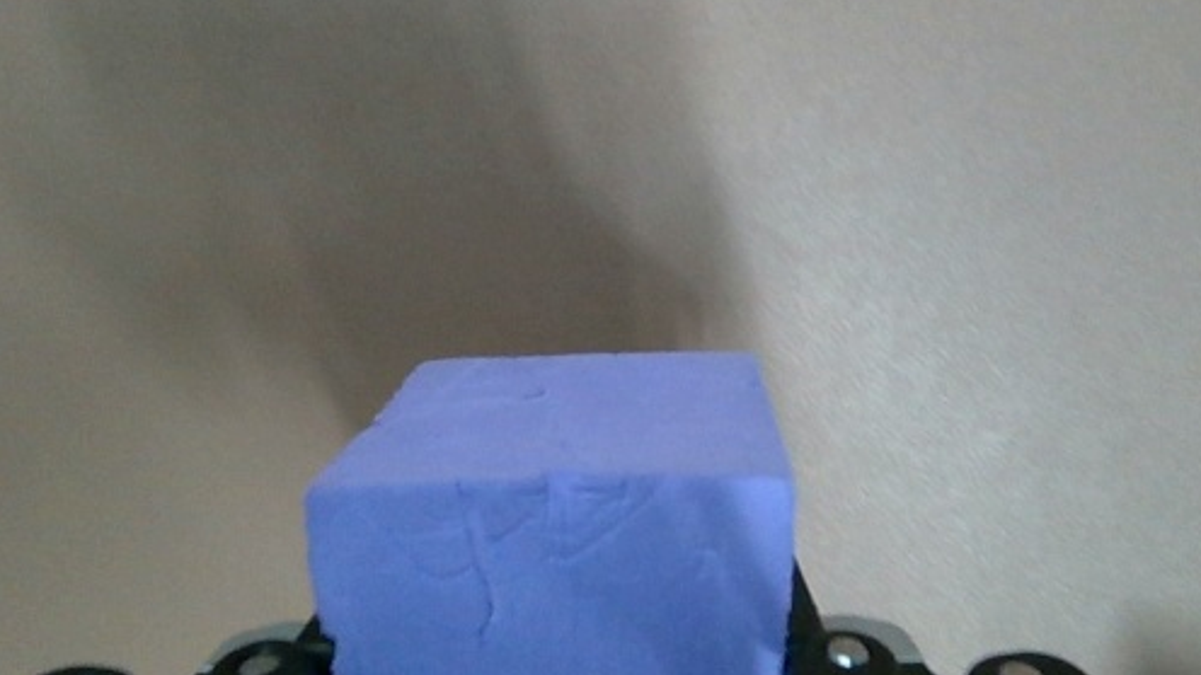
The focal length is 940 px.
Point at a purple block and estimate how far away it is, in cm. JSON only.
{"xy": [553, 535], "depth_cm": 10.7}
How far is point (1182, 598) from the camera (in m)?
0.21
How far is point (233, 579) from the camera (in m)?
0.21
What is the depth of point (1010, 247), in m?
0.20
